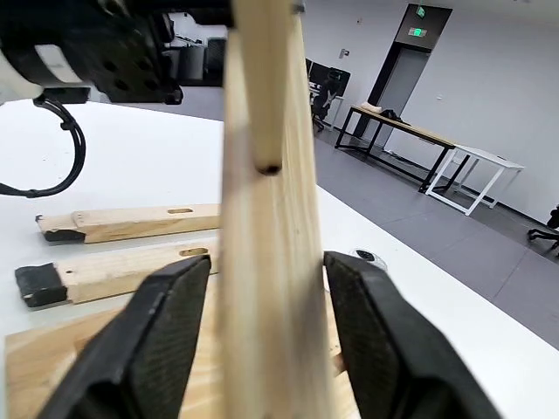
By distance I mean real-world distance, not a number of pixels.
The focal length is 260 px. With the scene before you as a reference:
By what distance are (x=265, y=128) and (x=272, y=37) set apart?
26mm

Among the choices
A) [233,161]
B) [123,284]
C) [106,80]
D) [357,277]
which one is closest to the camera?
[357,277]

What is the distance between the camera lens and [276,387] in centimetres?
8.2

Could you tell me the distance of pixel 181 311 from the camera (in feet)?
0.243

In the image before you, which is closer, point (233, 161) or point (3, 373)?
point (233, 161)

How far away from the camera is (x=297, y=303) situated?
0.297ft

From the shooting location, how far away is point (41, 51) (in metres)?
0.132

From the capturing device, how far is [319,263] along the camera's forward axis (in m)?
0.097

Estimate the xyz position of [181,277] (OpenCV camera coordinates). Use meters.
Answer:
(-0.027, 0.013, 0.076)

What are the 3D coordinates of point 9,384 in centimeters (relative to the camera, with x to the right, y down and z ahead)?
(-15.0, 8.6, 14.4)

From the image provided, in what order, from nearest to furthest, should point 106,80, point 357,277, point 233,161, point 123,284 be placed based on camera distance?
point 357,277, point 233,161, point 106,80, point 123,284

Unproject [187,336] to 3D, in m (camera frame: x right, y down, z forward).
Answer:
(-0.026, 0.030, 0.077)

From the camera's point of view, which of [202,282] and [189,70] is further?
[189,70]

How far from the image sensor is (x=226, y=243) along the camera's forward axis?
9.5 cm

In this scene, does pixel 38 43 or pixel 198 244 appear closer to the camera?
pixel 38 43

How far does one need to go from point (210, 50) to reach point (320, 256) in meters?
0.136

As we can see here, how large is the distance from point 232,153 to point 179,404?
85 millimetres

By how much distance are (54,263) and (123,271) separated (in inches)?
1.97

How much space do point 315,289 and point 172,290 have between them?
48mm

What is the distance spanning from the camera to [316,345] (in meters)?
0.090

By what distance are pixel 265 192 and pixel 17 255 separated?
0.262 m

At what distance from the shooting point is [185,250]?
27.0 cm

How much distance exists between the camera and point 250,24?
0.201 feet
